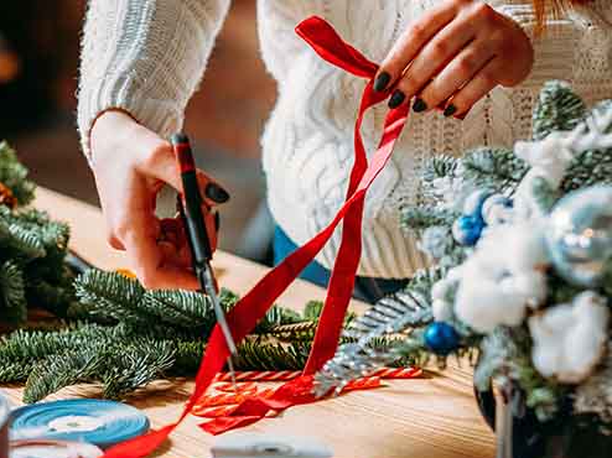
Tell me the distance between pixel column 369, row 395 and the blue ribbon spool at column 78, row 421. 24cm.
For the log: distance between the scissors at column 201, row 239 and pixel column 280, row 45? 55cm.
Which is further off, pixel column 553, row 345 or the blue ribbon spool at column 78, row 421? The blue ribbon spool at column 78, row 421.
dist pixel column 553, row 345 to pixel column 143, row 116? 54cm.
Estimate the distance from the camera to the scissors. 143cm.
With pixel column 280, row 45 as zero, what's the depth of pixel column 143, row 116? -30cm.
